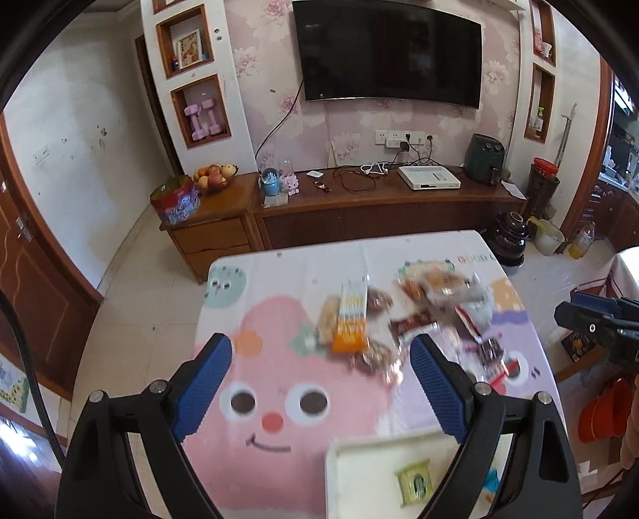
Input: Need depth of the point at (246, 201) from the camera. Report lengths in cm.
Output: 109.2
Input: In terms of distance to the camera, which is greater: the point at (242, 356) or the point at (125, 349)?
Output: point at (125, 349)
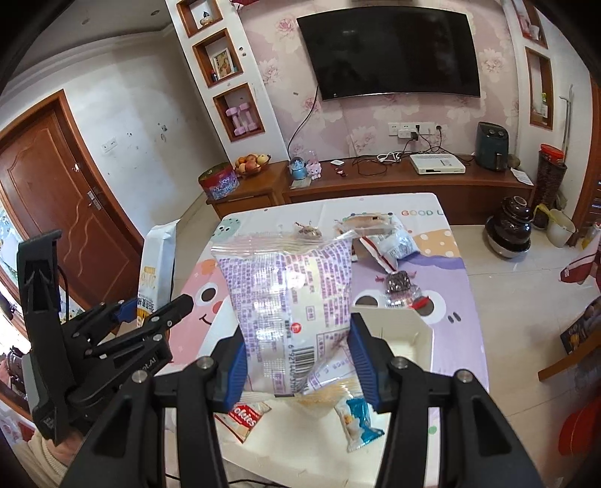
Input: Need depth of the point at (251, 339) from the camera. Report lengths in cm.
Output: 10.2
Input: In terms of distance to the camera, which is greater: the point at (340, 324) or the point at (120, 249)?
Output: point at (120, 249)
